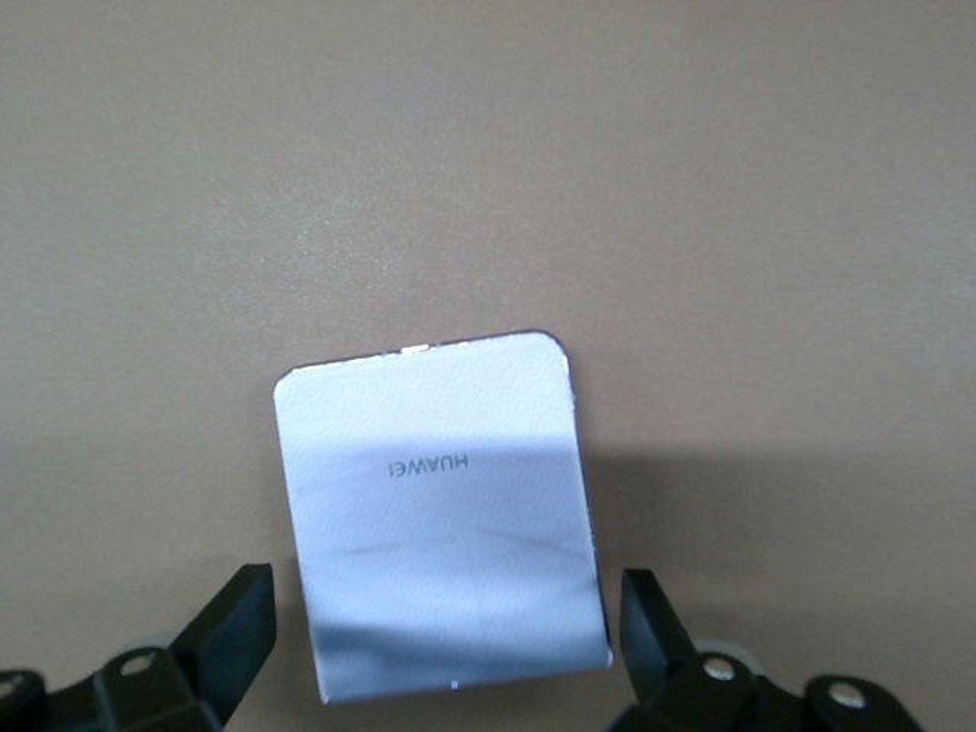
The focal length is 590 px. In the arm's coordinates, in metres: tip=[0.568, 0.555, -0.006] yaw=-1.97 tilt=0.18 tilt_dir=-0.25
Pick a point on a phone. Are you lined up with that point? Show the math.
Phone: pixel (439, 511)
Going straight down, the gripper lands at: (453, 583)
Offset right in the picture: about 0.000 m
Offset up in the picture: about 0.025 m
Picture right, in the arm's axes = (cos(yaw), sin(yaw)) = (cos(-1.97), sin(-1.97)) = (-0.389, -0.921)
Picture up, in the arm's axes = (-sin(yaw), cos(yaw)) = (0.921, -0.389)
Move = offset right * picture right + offset up * picture up = 0.000 * (-0.389, -0.921) + 0.025 * (0.921, -0.389) = (0.023, -0.010) m
Goal = tip + move = (0.568, 0.555) + (0.023, -0.010) = (0.591, 0.545) m
Length of the move = sqrt(0.023^2 + (-0.010)^2) = 0.025 m
Lined up (within 0.02 m)? 0.025 >= 0.02, so no
